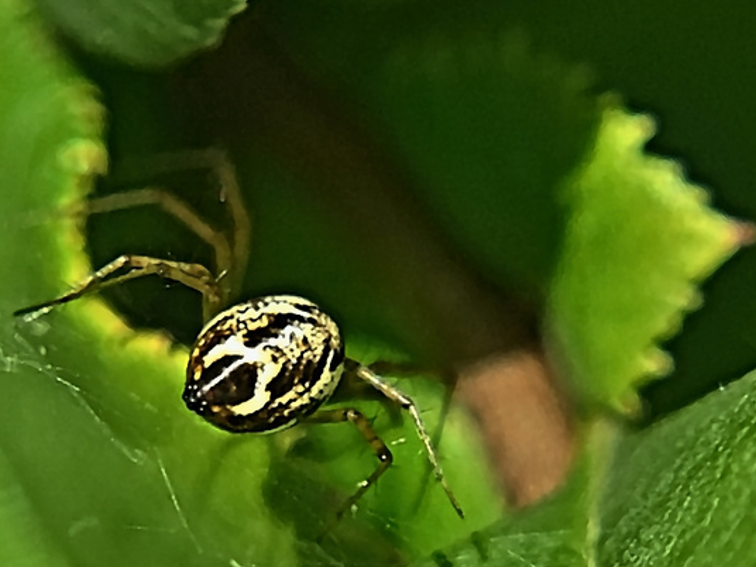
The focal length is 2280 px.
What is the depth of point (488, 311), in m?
0.06
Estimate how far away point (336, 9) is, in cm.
5.9
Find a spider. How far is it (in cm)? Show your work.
Pixel: (254, 339)
Edge pixels: (89, 202), (464, 515)
Size in pixels = √((464 − 89)² + (515 − 202)²) = 488 px
Actual size ≈ 1.3 cm
Depth = focal length × actual size / size in pixels = 2280 × 1.3 / 488 = 6.1 cm
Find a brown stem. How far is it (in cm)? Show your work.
Pixel: (399, 251)
Edge pixels: (226, 37), (569, 467)
Size in pixels = √((569 − 226)² + (467 − 37)²) = 550 px
Actual size ≈ 1.4 cm
Depth = focal length × actual size / size in pixels = 2280 × 1.4 / 550 = 5.8 cm
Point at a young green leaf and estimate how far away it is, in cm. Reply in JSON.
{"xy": [629, 261], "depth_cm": 5.6}
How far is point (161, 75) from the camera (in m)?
0.06
